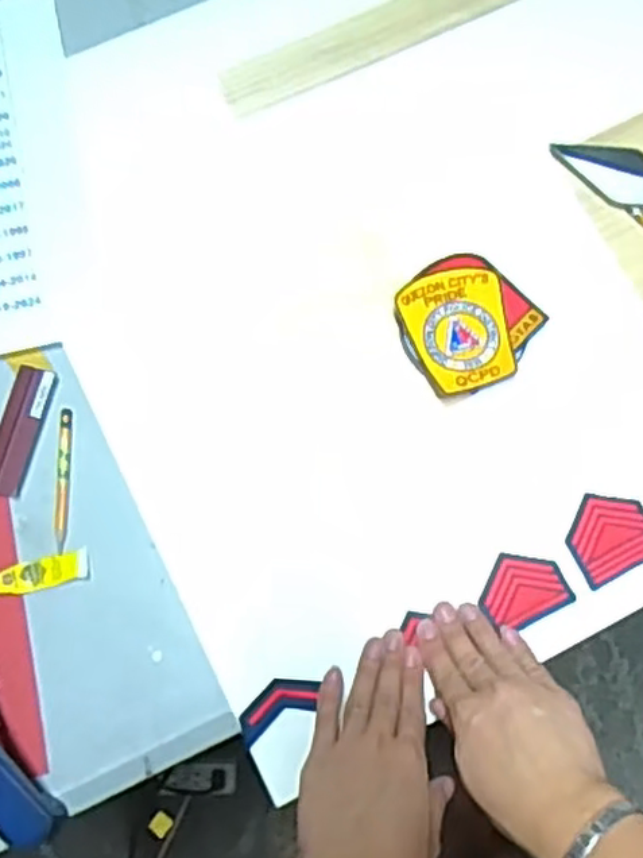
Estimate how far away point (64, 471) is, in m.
0.620
